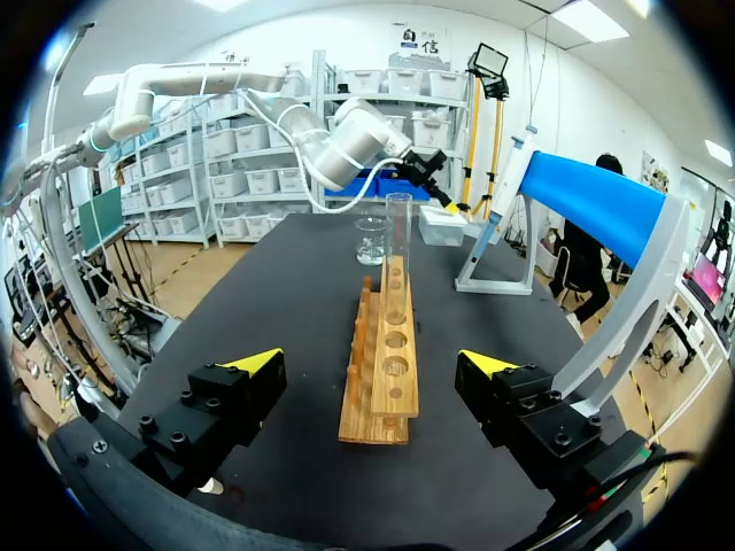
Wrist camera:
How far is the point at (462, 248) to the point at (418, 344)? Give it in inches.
13.6

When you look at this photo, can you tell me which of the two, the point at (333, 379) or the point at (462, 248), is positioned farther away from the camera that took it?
point at (462, 248)

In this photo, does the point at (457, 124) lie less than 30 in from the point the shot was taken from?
no

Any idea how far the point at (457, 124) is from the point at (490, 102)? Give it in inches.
22.3

